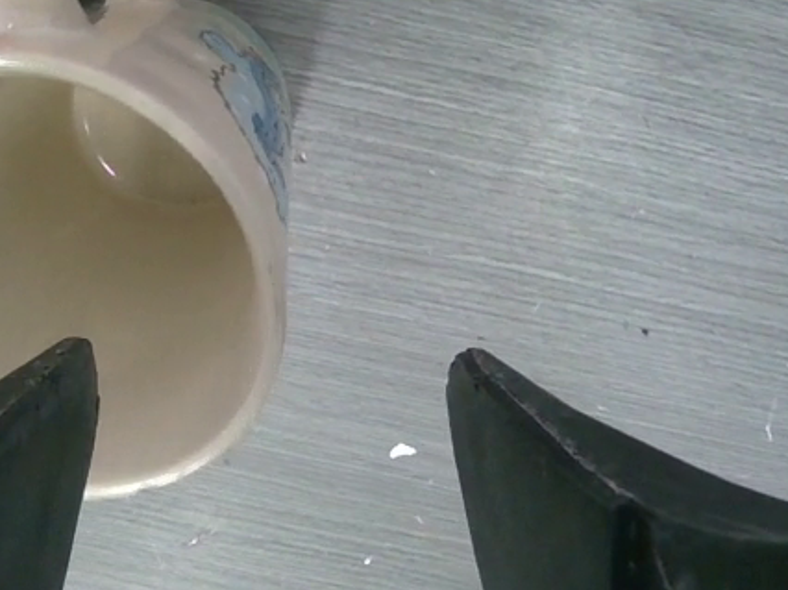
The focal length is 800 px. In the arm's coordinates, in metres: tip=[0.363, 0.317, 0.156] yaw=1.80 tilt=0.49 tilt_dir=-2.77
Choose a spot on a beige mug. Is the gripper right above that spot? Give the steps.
Beige mug: at (43, 180)
Going straight down, the gripper lands at: (270, 360)
Error right in the image ≈ -0.073 m
Error up in the image ≈ 0.009 m
Image right, in the arm's axes = (cos(yaw), sin(yaw)) = (cos(1.80), sin(1.80)) = (-0.227, 0.974)
Image up, in the arm's axes = (-sin(yaw), cos(yaw)) = (-0.974, -0.227)
Move = error right × image right + error up × image up = -0.073 × (-0.227, 0.974) + 0.009 × (-0.974, -0.227) = (0.008, -0.073) m
New position = tip + move = (0.363, 0.317) + (0.008, -0.073) = (0.371, 0.244) m
Distance to move = √(0.008² + (-0.073)²) = 0.073 m
Lined up (within 0.02 m)? 0.073 ≥ 0.02, so no
